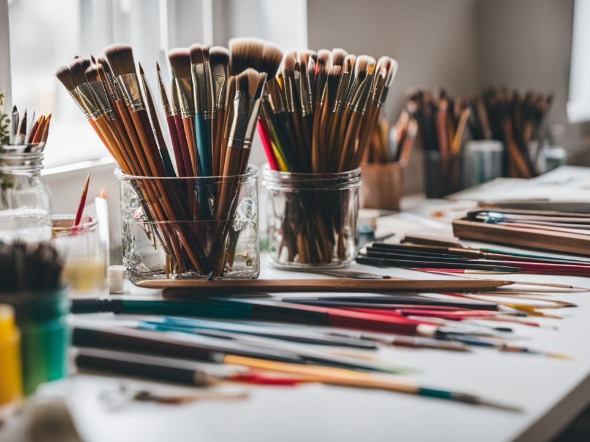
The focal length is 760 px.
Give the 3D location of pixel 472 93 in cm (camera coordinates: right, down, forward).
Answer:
(51, -37, 219)

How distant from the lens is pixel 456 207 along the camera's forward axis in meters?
1.48

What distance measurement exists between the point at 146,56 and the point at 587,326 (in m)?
0.95

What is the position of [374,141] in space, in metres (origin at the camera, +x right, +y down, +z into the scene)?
(0.15, -0.15, 1.47)

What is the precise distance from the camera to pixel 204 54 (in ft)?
3.15

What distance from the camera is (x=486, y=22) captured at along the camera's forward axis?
2182 mm

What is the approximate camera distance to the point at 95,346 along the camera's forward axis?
720 mm

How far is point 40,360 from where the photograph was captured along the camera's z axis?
0.63m

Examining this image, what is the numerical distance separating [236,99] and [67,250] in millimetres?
281

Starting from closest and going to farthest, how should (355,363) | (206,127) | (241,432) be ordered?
(241,432), (355,363), (206,127)

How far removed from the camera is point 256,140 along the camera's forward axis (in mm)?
1487

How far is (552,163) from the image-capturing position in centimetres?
194

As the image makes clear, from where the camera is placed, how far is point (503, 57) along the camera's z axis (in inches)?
89.8

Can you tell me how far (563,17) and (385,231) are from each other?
1.60 metres

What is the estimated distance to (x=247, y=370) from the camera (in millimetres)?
679

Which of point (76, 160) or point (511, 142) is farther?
point (511, 142)

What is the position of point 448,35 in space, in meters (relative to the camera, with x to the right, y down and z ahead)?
(0.41, -0.49, 2.00)

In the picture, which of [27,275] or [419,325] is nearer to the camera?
[27,275]

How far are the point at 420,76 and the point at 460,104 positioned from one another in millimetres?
175

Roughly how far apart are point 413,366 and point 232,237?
36cm

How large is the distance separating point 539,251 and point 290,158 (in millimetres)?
402

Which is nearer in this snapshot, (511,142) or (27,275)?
(27,275)

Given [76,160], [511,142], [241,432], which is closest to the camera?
[241,432]
